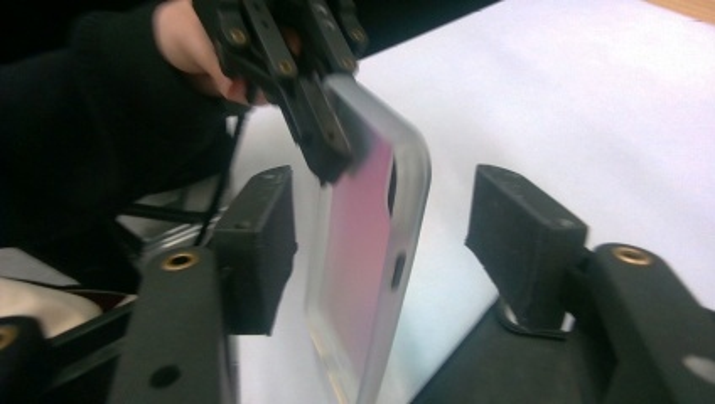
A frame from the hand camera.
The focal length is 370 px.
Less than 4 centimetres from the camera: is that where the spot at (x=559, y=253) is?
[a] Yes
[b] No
[b]
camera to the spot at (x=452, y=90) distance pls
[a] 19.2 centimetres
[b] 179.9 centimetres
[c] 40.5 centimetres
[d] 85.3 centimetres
[c]
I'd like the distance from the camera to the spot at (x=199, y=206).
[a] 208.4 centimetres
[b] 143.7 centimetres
[b]
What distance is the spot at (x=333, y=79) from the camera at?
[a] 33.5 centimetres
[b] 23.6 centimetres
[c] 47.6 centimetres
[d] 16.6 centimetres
[d]
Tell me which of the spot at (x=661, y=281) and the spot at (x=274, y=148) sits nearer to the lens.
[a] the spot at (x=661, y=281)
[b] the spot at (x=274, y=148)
[a]
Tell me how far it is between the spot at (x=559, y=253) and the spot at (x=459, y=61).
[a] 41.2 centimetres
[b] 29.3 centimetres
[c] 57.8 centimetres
[a]
